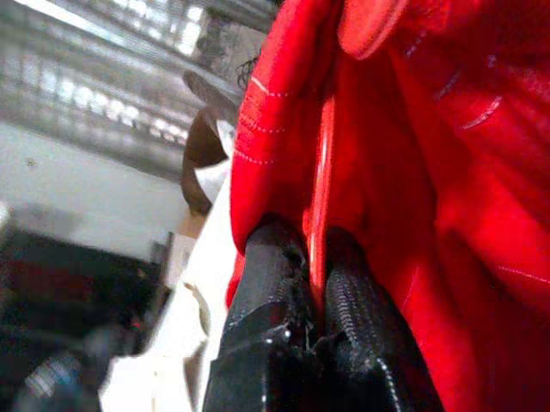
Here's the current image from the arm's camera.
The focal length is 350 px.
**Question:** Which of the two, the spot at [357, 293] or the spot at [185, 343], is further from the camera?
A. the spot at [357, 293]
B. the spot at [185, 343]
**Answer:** B.

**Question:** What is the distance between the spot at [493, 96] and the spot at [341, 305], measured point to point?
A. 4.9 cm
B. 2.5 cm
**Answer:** A.

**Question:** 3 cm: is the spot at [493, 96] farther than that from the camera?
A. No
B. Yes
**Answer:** B.

